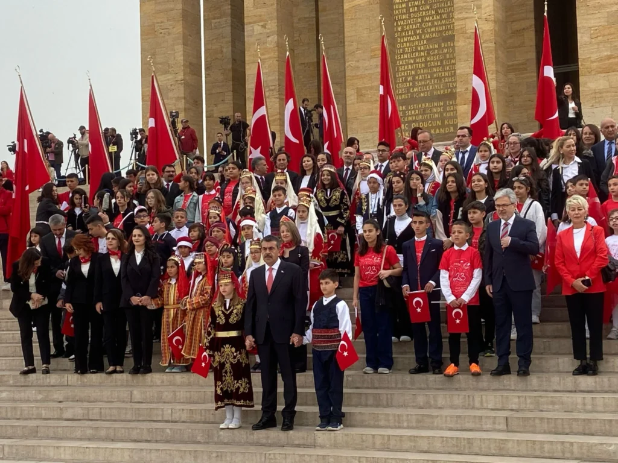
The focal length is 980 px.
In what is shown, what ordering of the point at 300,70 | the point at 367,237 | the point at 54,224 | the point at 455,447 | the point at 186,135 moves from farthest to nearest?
the point at 300,70 > the point at 186,135 > the point at 54,224 > the point at 367,237 > the point at 455,447

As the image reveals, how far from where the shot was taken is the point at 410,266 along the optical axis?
1137 centimetres

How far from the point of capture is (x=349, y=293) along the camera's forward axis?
13.4m

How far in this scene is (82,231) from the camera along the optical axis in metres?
15.4

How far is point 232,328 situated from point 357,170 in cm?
435

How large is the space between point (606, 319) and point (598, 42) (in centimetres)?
1007

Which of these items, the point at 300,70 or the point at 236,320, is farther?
the point at 300,70

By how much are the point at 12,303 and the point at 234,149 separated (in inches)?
371

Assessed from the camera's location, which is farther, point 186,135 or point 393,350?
point 186,135

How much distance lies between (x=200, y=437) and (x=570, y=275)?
4392 mm

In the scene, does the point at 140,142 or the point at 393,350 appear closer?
the point at 393,350

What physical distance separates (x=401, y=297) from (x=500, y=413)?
7.34ft

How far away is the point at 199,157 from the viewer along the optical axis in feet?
63.9

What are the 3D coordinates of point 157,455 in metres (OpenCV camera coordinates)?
(-1.63, 2.42, 10.58)

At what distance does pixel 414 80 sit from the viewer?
2286 centimetres

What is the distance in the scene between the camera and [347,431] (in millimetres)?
10031

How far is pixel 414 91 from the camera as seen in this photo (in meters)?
22.9

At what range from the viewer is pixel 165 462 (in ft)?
34.5

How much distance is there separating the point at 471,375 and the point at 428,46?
43.8ft

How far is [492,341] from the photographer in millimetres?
11273

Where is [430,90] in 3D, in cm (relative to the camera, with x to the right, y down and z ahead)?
(280, -326, 2266)

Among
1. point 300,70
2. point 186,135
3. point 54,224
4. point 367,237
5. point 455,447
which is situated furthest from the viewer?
point 300,70

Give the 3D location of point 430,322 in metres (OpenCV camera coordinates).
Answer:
(1.38, 1.04, 11.10)
